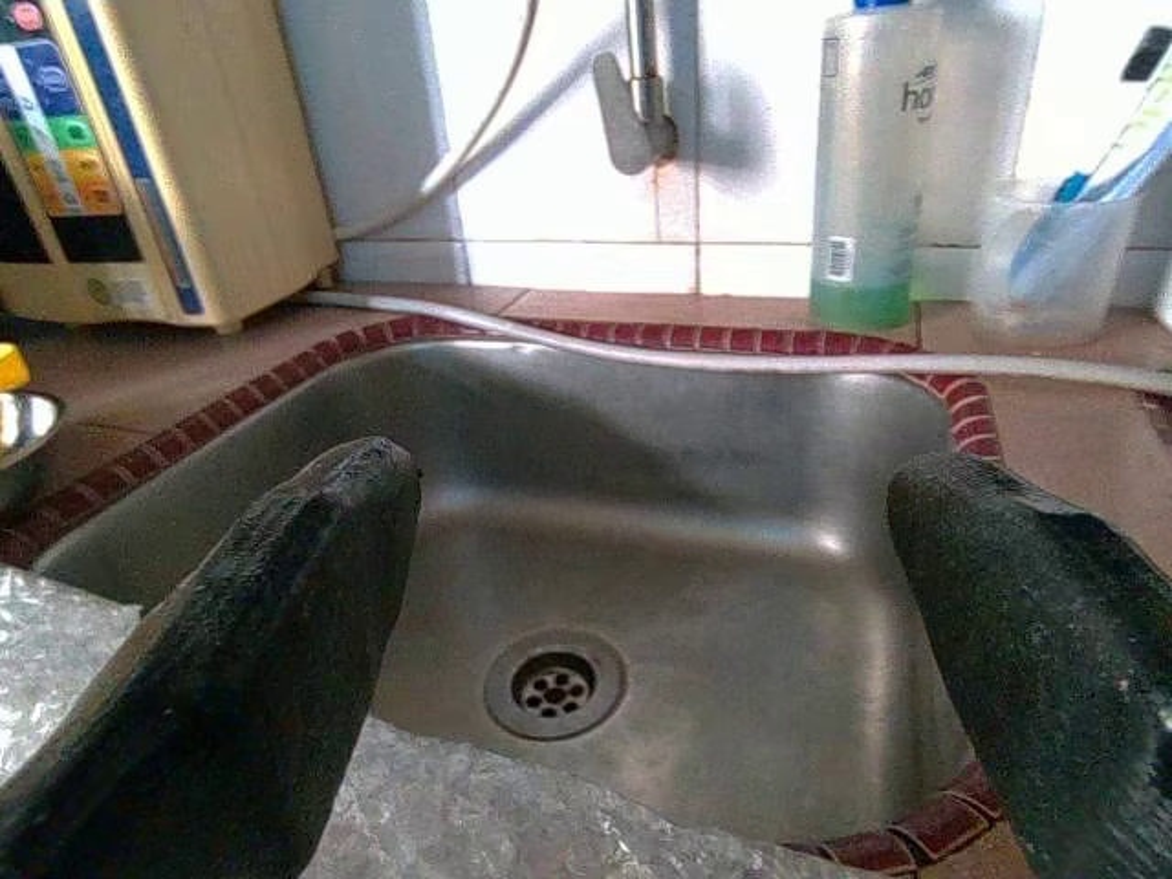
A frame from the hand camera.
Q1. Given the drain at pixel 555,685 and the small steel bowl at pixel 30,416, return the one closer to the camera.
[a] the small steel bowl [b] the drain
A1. [a]

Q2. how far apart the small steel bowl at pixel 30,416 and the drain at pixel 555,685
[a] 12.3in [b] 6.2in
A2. [a]

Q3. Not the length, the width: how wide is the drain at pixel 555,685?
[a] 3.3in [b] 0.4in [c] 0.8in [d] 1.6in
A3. [a]

